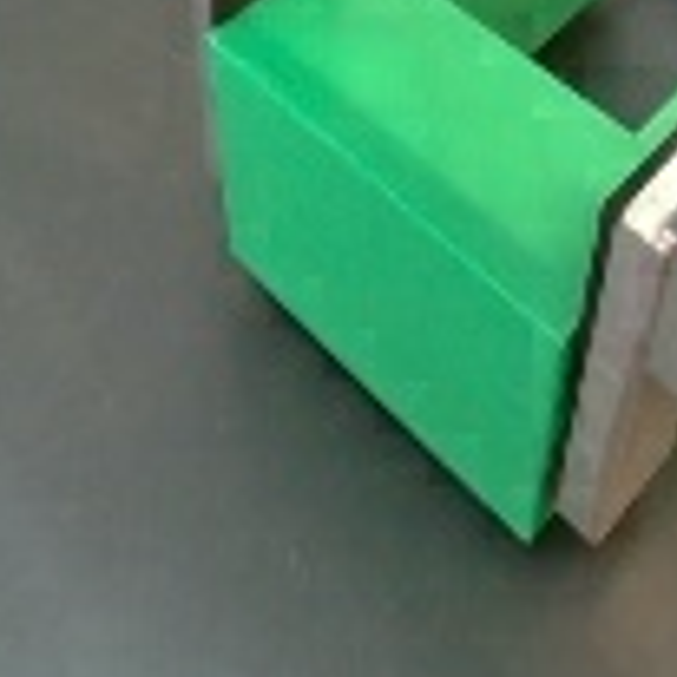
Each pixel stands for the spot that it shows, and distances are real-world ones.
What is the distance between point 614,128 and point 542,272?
0.080 ft

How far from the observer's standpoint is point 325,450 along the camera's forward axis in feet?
0.50

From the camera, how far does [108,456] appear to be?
0.498 ft

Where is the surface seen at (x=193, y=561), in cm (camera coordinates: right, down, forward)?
(-2.0, 2.3, 14.1)

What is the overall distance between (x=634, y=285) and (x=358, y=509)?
0.05 m

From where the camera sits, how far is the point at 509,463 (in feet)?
0.46

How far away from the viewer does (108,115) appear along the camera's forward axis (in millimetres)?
198

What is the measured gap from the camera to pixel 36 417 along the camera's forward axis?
15.7cm

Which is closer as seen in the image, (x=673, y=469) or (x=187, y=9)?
(x=673, y=469)

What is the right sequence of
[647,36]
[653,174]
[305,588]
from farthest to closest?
[647,36]
[305,588]
[653,174]

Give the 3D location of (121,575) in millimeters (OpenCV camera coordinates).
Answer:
(-30, 24, 140)

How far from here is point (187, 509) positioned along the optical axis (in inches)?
5.76

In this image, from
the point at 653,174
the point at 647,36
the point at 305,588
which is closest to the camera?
the point at 653,174

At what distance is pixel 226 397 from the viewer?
0.16 meters

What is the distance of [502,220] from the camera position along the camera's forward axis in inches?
5.35

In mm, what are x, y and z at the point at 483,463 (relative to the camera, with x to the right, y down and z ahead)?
(20, 13, 141)

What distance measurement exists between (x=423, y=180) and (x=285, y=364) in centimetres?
3.5

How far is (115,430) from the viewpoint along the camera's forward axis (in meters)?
0.15

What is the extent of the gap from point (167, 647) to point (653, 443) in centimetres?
6.8

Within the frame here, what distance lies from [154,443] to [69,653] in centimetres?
2.9

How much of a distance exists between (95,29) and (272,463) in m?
0.10

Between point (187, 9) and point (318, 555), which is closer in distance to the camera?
point (318, 555)
